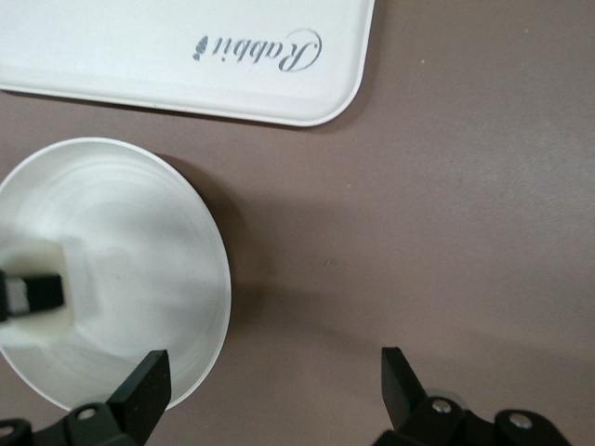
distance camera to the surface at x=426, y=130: 22.2 cm
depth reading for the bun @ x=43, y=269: 26.2 cm
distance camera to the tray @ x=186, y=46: 24.5 cm
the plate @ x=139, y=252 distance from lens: 26.5 cm
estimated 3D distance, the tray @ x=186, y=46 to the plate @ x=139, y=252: 14.9 cm
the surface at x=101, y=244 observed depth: 27.1 cm
